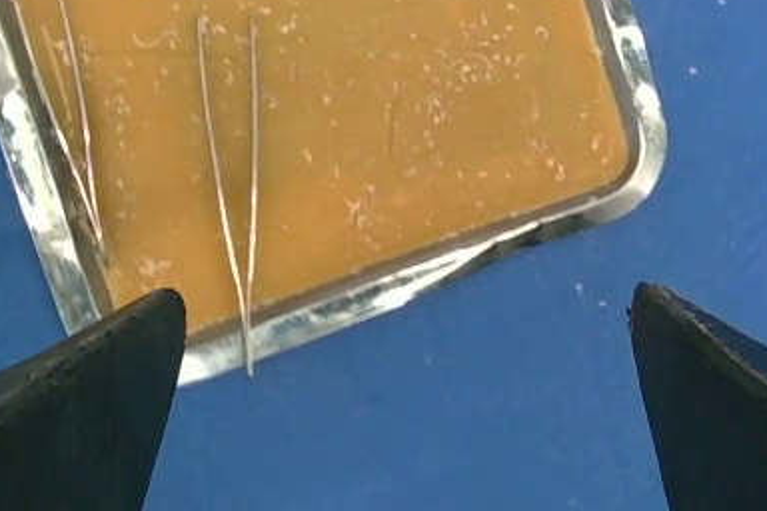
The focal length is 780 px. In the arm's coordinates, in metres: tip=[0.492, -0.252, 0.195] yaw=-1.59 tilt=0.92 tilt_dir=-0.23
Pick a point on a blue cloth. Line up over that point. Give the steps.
Blue cloth: at (436, 472)
Spot straight below the gripper: (309, 249)
Error right in the image ≈ 0.054 m
Error up in the image ≈ -0.094 m
Image right, in the arm's axes = (cos(yaw), sin(yaw)) = (cos(-1.59), sin(-1.59)) = (-0.019, -1.000)
Image up, in the arm's axes = (-sin(yaw), cos(yaw)) = (1.000, -0.019)
Move = error right · image right + error up · image up = 0.054 · (-0.019, -1.000) + (-0.094) · (1.000, -0.019) = (-0.095, -0.052) m
Target = tip + move = (0.492, -0.252) + (-0.095, -0.052) = (0.397, -0.304) m
Length of the move = √((-0.095)² + (-0.052)²) = 0.108 m
Lined up before the move (within 0.02 m)? 0.108 ≥ 0.02, so no
